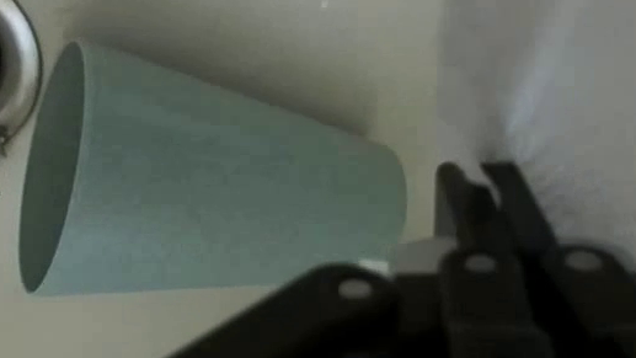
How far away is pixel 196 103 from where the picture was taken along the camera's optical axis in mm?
311

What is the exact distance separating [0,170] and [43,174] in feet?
0.179

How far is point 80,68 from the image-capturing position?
1.003 ft

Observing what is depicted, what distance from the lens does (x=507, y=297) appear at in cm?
11.4

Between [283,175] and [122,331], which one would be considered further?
[122,331]

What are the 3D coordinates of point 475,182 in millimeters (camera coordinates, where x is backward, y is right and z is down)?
(-156, 27, 0)

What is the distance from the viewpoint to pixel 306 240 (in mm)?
333

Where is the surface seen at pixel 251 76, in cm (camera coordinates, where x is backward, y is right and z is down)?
(-35.5, -2.6, -4.1)

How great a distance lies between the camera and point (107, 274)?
29.9 cm

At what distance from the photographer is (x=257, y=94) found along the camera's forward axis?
0.361 metres

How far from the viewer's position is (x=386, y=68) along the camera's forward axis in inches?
14.13

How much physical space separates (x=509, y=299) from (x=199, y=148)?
0.657ft

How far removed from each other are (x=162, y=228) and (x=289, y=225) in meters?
0.050

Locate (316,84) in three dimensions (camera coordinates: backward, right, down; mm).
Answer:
(-360, -1, -38)

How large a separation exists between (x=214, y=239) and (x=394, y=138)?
0.352 ft

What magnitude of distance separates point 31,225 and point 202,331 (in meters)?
0.137

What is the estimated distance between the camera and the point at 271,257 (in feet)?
1.081

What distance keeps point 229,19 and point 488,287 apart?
236mm

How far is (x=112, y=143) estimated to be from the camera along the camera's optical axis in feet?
0.920
